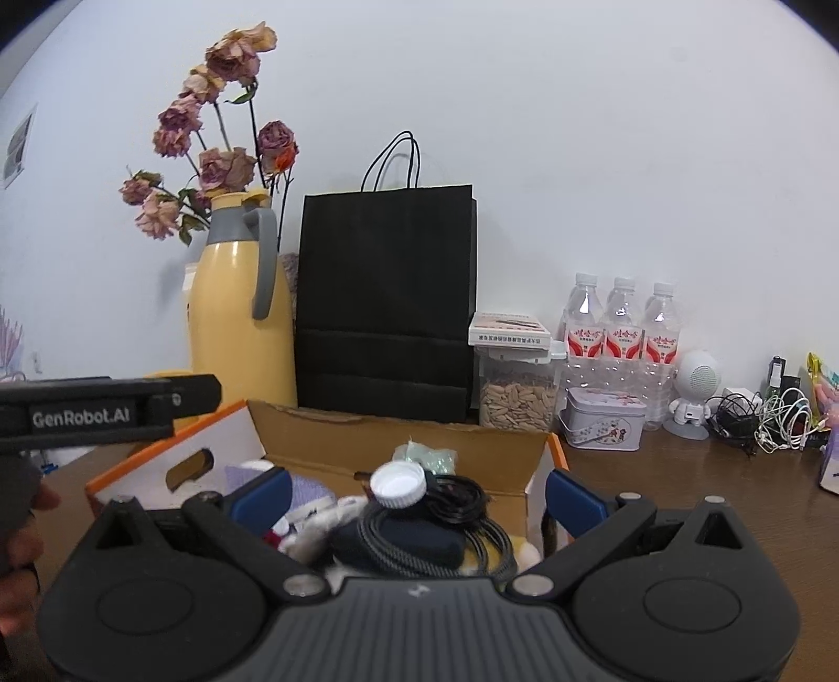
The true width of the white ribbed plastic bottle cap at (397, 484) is 0.031 meters.
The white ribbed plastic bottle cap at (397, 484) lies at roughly 0.206 meters from the camera.
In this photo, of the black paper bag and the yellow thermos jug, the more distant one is the black paper bag.
